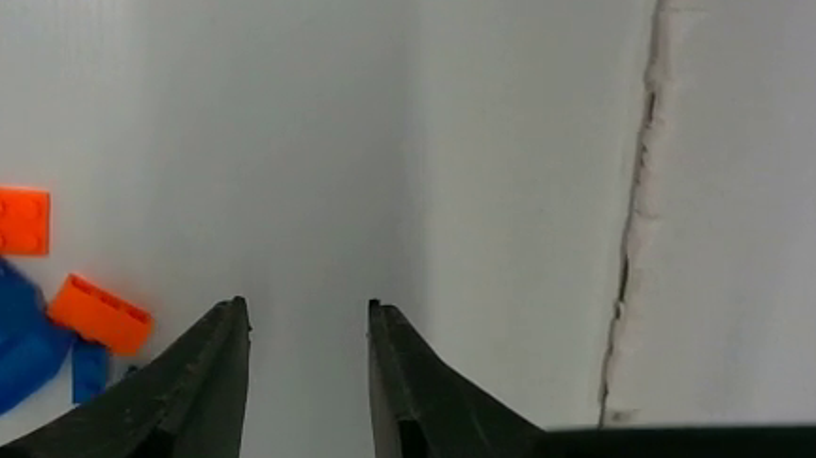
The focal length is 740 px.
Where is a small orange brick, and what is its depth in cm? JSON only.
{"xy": [12, 213], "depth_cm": 17.4}
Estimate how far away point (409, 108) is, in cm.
18.6
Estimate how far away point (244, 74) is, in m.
0.176
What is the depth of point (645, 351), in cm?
21.7
